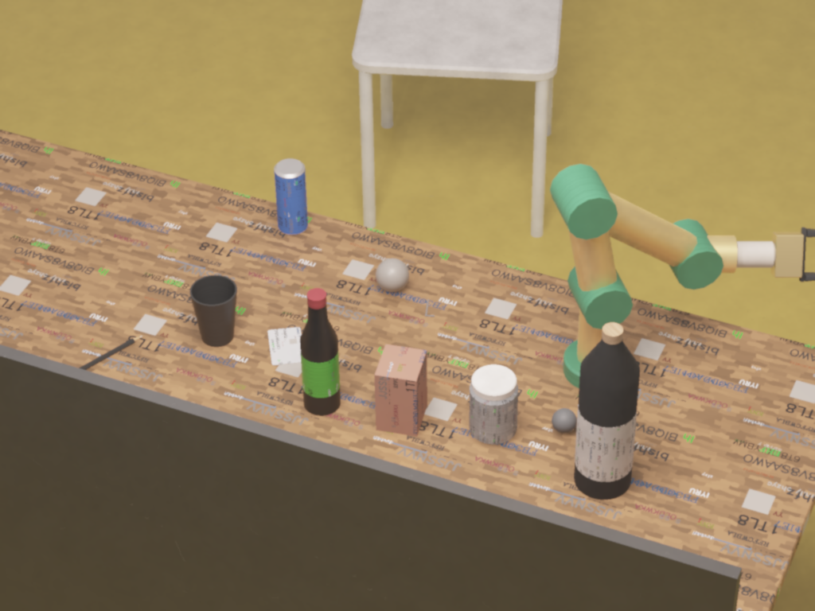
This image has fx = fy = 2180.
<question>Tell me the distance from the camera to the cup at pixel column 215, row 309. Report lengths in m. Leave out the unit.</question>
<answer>3.52</answer>
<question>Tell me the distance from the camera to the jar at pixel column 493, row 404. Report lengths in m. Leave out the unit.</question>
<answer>3.35</answer>
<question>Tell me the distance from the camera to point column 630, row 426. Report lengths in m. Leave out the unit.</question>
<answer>3.24</answer>
